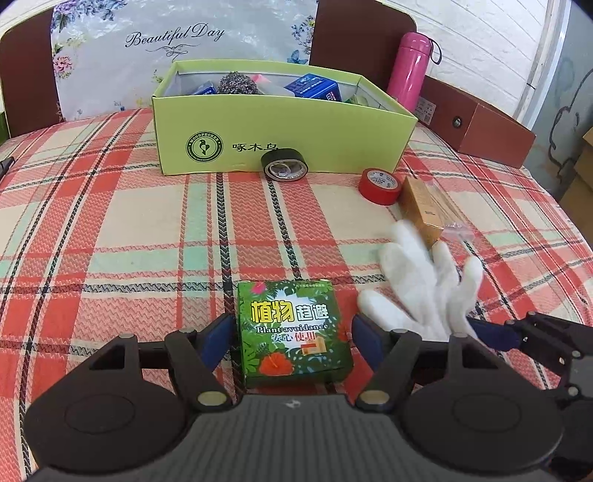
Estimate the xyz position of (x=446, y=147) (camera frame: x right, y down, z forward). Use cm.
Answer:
(29.4, -19.8, 44.0)

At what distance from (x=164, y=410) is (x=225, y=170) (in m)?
0.25

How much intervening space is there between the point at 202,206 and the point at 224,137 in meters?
0.07

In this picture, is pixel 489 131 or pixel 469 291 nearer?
pixel 469 291

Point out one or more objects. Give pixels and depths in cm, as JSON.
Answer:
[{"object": "black tape roll", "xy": [284, 165], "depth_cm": 26.6}, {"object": "plaid cloth", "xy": [111, 230], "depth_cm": 20.0}, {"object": "green plant-print box", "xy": [293, 332], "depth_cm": 13.6}, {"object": "red tape roll", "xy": [380, 185], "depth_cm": 27.5}, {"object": "tan carton", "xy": [423, 210], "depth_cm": 23.8}]

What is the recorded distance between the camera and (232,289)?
0.18 meters

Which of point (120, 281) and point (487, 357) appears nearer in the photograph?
point (487, 357)

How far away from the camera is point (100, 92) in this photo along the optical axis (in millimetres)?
350

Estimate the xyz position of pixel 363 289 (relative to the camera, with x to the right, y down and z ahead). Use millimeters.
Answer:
(53, 29, 201)

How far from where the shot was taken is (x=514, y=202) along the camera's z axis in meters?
0.38

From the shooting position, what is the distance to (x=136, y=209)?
0.22 metres

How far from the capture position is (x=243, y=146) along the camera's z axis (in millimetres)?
254

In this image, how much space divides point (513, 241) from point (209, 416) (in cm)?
40.0

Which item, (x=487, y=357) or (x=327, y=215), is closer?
(x=487, y=357)

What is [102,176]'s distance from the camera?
247 millimetres

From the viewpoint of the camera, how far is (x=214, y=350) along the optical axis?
0.11 meters

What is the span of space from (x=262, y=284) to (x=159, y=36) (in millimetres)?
456

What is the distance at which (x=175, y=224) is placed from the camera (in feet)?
0.70
